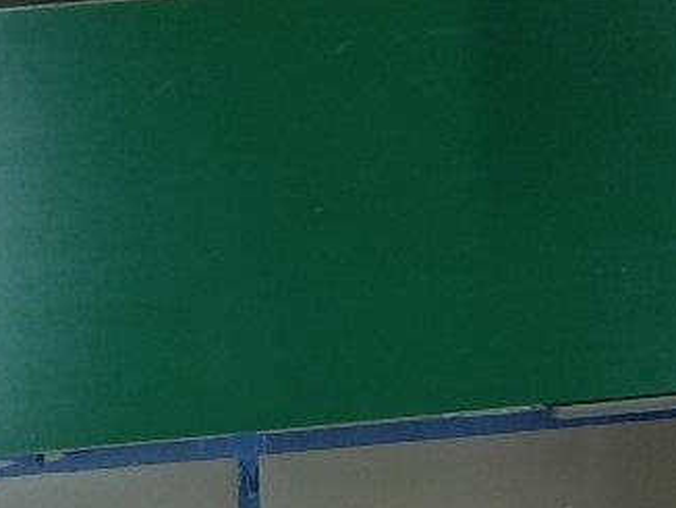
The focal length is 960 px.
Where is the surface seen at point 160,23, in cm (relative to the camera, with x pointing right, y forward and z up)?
(-5.5, 29.6, 7.1)

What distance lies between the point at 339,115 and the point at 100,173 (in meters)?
0.079

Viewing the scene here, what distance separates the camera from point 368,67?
1.005 ft

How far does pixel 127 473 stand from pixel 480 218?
0.197 metres

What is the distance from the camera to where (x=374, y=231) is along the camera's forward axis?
32.1 centimetres

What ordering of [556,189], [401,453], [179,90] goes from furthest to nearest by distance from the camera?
[401,453], [556,189], [179,90]

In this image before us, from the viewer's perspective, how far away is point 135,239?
1.028 feet

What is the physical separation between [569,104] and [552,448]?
0.179 metres

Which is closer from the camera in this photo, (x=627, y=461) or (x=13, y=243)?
(x=13, y=243)

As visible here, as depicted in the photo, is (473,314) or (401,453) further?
(401,453)

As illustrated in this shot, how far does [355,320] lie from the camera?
32.8 centimetres

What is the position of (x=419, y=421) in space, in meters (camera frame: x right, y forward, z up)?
(0.036, 0.420, -0.074)

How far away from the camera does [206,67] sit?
0.988 ft

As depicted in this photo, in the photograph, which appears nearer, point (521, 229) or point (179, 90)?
point (179, 90)

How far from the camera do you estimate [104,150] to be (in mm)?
305

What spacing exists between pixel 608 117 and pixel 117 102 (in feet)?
0.520

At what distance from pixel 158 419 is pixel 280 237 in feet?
0.255

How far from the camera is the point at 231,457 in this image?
1.361 feet

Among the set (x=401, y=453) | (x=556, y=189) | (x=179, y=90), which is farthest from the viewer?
(x=401, y=453)

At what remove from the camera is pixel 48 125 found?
0.301 metres

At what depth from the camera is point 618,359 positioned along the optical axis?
0.342 meters

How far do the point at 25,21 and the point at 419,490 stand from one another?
26.1 cm

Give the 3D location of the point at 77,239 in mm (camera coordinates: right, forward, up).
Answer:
(-86, 312, 5)
